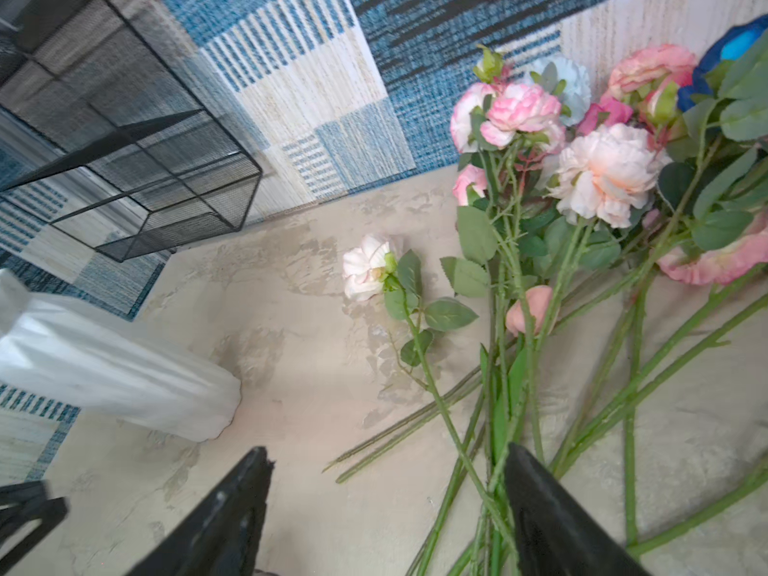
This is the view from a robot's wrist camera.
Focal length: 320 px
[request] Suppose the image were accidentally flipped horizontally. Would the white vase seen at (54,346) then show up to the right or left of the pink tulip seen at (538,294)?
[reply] right
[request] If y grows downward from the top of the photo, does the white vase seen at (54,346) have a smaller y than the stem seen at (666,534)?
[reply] yes
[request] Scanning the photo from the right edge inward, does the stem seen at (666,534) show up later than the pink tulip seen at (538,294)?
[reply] no
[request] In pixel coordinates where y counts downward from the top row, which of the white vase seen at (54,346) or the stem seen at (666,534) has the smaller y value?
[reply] the white vase
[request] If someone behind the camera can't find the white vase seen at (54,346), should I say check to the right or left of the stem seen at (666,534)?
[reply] left
